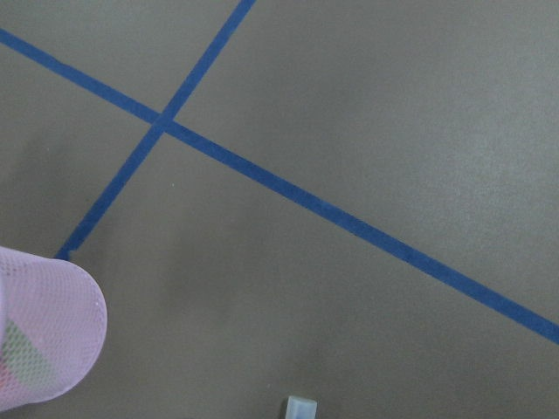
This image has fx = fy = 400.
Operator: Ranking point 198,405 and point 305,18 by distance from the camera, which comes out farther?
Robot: point 305,18
